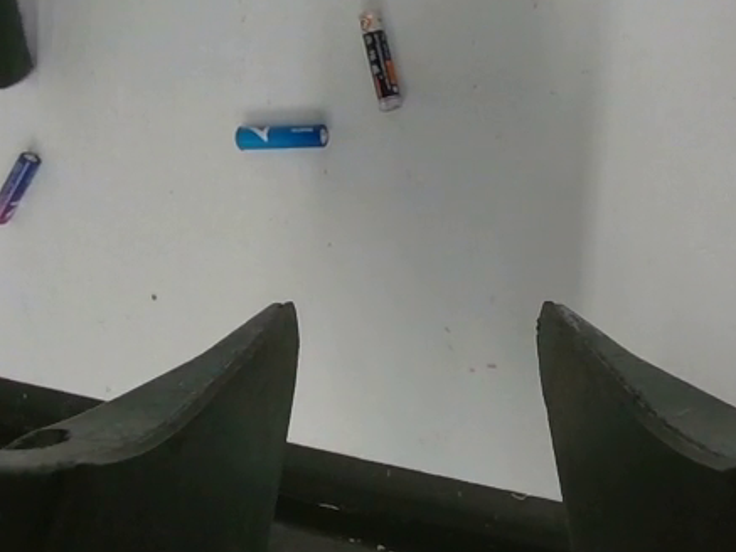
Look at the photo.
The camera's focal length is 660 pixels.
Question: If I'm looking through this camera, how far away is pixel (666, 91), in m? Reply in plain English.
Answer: Looking through the camera, pixel (666, 91) is about 0.242 m away.

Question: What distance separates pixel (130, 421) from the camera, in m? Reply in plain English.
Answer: Pixel (130, 421) is at a depth of 0.087 m.

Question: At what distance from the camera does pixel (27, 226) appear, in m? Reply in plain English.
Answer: The photo places pixel (27, 226) at a depth of 0.372 m.

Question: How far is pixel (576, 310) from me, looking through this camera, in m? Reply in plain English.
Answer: The range from the camera to pixel (576, 310) is 0.268 m.

